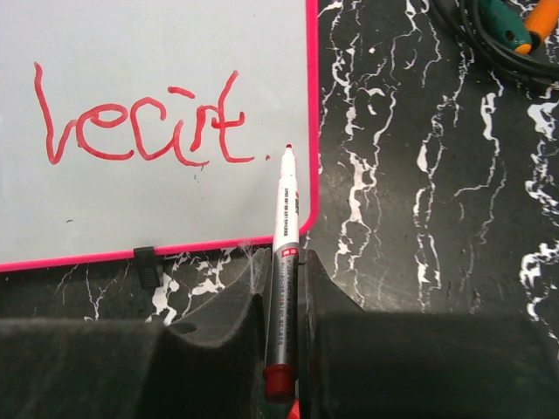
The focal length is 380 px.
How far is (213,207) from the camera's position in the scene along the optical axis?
254 millimetres

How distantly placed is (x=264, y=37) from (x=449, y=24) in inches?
10.43

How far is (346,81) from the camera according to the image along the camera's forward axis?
1.148 feet

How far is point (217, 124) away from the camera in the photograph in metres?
0.22

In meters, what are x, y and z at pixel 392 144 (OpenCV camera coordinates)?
(0.100, -0.057, 0.329)

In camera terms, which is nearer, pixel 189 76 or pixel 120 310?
pixel 189 76

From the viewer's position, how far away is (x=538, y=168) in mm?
322

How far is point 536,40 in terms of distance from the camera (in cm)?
34.7

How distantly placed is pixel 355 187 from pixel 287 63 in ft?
0.45

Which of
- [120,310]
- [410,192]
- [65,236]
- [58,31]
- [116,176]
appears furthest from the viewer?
[410,192]

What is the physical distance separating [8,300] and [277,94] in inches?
9.61

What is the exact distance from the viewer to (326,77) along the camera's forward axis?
0.35 m

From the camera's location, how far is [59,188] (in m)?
0.24

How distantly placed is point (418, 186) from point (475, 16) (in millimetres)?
179

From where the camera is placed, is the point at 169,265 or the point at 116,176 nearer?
the point at 116,176

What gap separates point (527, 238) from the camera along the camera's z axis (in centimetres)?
30.1

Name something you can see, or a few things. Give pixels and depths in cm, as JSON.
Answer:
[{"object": "white marker", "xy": [285, 219], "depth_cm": 15.7}]

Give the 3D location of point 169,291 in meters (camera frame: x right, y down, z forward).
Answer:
(-0.081, 0.061, 0.287)
